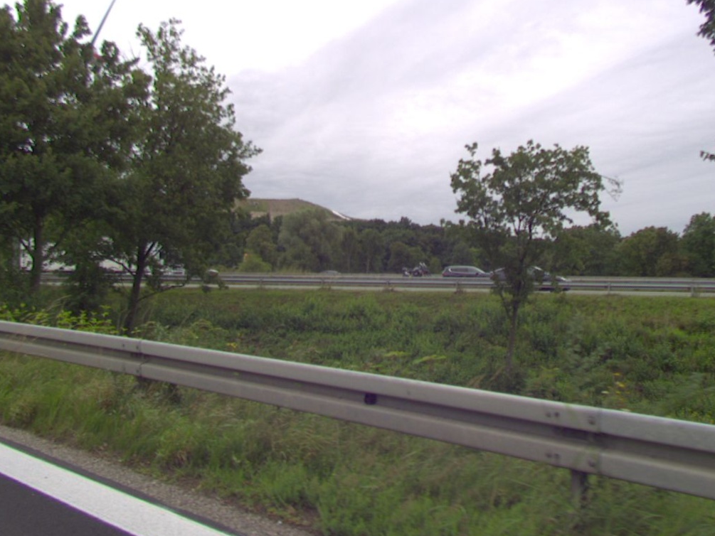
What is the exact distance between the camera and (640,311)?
34.5m

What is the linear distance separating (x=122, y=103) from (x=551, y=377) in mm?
20677

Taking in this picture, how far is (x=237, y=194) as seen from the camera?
2445 centimetres

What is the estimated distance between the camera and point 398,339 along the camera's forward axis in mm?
34535

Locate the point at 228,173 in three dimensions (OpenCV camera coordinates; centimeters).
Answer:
(-439, -315, 2426)

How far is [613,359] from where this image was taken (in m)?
30.7

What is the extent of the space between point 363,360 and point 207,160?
48.5 feet

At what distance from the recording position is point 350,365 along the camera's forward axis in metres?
33.2

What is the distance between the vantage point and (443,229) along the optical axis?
94.8 feet

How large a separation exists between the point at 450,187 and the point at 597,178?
19.9ft

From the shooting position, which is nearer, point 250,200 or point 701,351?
point 250,200

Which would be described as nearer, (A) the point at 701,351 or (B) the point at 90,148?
(B) the point at 90,148

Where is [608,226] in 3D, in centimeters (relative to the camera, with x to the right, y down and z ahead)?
(1028, -166, 2873)

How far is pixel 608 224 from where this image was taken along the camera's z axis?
28.7m

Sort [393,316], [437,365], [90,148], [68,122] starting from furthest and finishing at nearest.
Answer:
[393,316], [437,365], [90,148], [68,122]

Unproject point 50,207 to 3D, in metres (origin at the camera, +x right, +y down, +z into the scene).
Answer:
(-7.11, -1.36, 16.57)

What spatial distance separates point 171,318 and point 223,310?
2923mm

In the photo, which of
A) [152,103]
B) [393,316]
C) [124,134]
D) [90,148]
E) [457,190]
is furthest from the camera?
[393,316]

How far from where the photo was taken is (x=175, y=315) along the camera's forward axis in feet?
132

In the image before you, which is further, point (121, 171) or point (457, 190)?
point (457, 190)

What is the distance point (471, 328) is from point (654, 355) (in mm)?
8292

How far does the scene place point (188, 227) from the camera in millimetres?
23303

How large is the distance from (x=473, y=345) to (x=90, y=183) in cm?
2066
